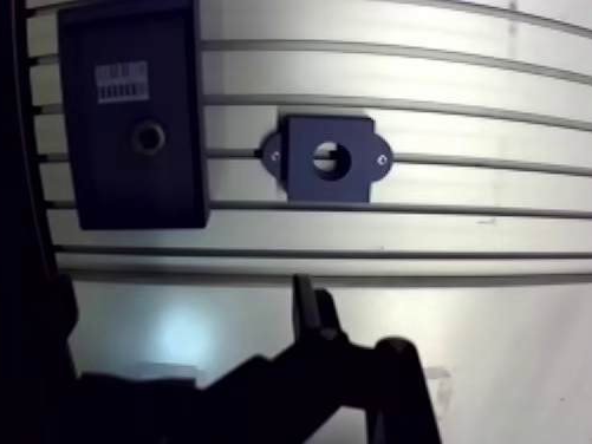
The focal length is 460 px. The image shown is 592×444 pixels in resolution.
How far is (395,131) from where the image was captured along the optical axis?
1.336ft

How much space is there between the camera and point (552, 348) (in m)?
0.496

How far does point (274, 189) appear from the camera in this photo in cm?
42.3

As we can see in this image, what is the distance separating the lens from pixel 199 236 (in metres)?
0.438

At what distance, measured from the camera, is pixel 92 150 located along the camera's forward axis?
0.393m

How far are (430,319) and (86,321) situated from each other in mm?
379

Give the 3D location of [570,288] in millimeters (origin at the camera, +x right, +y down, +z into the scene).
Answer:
(329, 76, 465)

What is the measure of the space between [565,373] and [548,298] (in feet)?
0.473

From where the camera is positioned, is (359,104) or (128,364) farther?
(128,364)

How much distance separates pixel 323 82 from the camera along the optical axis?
38.8cm

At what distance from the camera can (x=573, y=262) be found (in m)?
0.466

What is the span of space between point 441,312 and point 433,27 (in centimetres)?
29.2

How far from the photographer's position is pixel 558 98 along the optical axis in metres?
0.397

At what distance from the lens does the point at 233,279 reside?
45.1 cm

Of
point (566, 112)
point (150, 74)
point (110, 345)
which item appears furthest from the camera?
point (110, 345)

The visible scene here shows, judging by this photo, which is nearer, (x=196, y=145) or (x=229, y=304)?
(x=196, y=145)

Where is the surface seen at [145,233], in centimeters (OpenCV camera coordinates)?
(-14.9, 1.1, 43.5)

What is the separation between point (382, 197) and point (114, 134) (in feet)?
0.852

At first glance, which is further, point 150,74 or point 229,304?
point 229,304

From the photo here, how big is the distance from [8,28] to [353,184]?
0.351m

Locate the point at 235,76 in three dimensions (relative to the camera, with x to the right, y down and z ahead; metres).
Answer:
(-0.052, -0.129, 0.384)

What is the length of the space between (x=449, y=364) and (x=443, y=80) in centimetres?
31.8

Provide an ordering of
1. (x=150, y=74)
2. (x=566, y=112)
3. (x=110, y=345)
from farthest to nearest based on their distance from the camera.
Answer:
(x=110, y=345) → (x=566, y=112) → (x=150, y=74)
